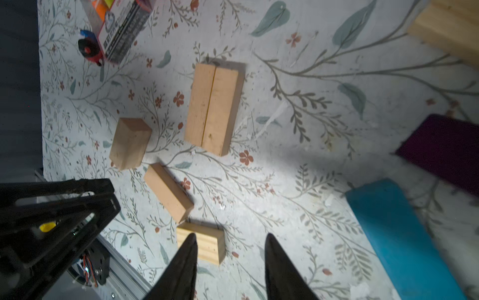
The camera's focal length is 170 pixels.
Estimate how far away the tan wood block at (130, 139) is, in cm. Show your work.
True size ≈ 6.7 cm
Opposite edges: (122, 169), (137, 118)
Size in the image = sqrt((137 - 122)^2 + (169 - 118)^2) = 53 px
Distance = focal length * true size / size in the image = 170 * 6.7 / 53 = 21.5 cm
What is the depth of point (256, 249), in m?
0.169
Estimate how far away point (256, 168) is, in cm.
16.1
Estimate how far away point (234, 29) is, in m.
0.159
